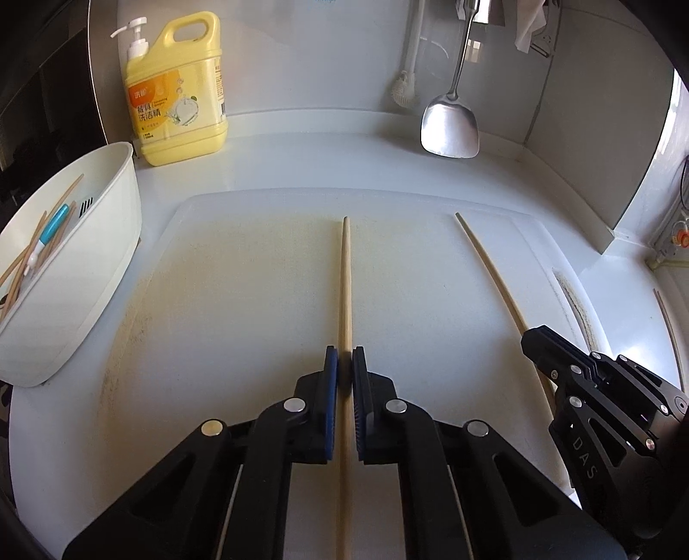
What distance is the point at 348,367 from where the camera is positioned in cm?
12.0

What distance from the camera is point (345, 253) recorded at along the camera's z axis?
0.578 ft

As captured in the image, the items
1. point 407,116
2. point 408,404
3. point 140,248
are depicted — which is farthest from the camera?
point 407,116

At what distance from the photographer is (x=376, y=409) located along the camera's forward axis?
0.077 meters

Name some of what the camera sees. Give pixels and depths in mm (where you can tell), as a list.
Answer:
- blue-and-white utensil (49, 231)
- cutting board (241, 301): 148 mm

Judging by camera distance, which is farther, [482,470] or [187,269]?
[187,269]

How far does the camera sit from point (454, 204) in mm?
233

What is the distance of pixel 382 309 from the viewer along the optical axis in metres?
0.152

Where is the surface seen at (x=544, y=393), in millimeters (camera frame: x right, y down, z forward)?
(123, 65, 119)

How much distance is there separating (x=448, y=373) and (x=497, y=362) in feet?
0.116

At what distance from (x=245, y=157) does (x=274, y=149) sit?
0.041 m

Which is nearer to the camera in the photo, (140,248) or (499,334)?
(499,334)

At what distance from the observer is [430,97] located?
32.4 centimetres

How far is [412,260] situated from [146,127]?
0.377 meters

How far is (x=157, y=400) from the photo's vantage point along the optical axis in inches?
4.16

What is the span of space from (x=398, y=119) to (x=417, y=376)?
38.8 centimetres

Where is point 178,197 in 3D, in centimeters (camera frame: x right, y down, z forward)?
(-18.0, -9.8, 23.3)

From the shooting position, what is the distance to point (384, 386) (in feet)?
0.290
